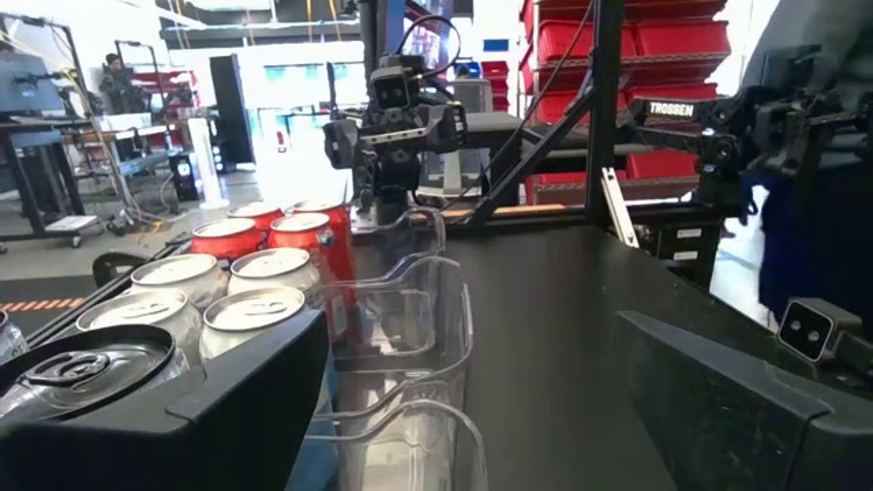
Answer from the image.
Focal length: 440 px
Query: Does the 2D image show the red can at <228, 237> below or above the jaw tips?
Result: In the 2D image, the red can at <228, 237> is above the jaw tips.
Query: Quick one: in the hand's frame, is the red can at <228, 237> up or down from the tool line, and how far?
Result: It's 7.1 cm down.
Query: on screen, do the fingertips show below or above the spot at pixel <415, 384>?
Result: The fingertips appear above the spot at pixel <415, 384> in the 2D image.
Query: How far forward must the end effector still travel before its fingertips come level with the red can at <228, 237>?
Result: 28.0 cm in the pointing direction.
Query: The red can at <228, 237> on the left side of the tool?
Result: yes
